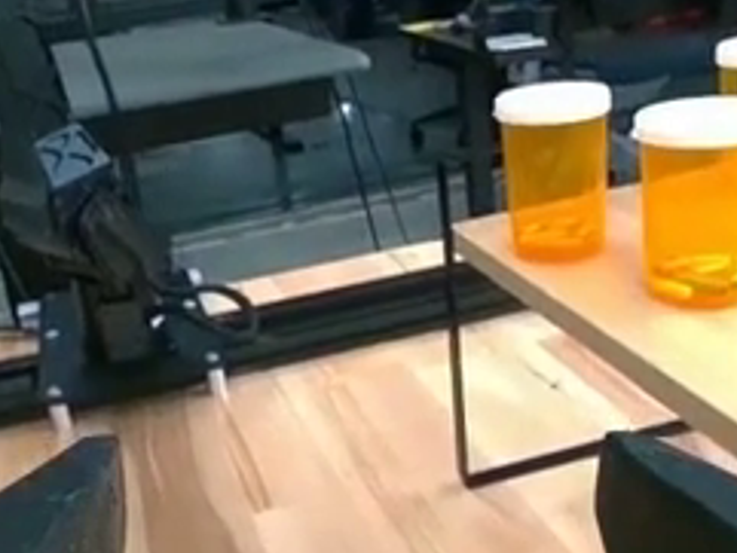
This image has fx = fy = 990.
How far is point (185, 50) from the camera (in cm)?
129.8
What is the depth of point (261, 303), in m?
0.766
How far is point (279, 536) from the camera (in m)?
0.506
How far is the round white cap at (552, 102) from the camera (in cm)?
39.1
